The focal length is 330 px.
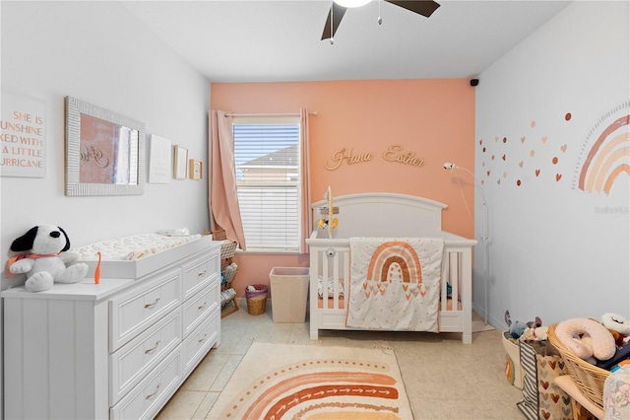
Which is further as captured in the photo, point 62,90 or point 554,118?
point 554,118

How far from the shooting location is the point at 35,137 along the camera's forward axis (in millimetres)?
1480

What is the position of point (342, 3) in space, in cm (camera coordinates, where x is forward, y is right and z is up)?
(145, 12, 89)

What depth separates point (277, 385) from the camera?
203 cm

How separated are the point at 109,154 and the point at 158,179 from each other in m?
0.53

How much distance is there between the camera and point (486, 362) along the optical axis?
2.33 meters

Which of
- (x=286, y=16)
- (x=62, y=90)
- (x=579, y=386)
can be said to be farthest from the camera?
(x=286, y=16)

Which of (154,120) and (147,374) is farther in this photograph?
(154,120)

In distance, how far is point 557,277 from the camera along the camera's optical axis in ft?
7.11

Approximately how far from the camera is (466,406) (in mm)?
1848

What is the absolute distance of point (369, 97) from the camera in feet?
11.3

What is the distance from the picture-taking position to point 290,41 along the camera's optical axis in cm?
256

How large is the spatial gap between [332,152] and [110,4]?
84.7 inches

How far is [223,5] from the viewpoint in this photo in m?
2.07

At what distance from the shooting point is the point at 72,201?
1.71 m

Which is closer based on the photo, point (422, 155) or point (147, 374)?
point (147, 374)

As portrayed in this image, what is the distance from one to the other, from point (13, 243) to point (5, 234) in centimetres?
5

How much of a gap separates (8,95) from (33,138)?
191 millimetres

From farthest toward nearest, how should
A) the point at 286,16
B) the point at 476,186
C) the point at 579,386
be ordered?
the point at 476,186 > the point at 286,16 > the point at 579,386

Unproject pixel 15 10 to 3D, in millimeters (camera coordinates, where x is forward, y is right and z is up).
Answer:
(1385, -1244, 828)

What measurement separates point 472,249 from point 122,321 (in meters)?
3.16

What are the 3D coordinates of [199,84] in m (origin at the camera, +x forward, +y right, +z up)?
(3.23, -1.12, 1.22)

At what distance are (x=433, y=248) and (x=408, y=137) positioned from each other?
1382mm
